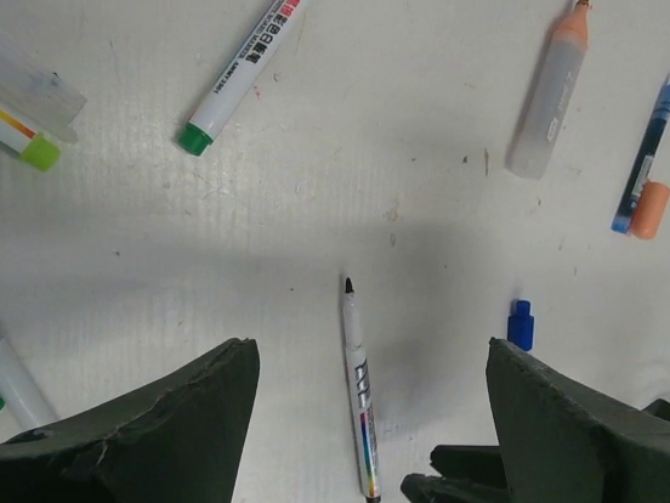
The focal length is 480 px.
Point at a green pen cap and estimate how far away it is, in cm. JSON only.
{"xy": [192, 140], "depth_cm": 16.5}
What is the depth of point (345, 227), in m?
0.219
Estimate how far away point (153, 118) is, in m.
0.162
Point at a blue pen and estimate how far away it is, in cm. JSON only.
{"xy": [640, 174], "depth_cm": 34.5}
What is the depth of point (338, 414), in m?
0.246
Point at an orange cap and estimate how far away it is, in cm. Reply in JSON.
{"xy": [648, 216], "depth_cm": 34.9}
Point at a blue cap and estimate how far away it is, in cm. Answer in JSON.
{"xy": [521, 320], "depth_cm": 30.2}
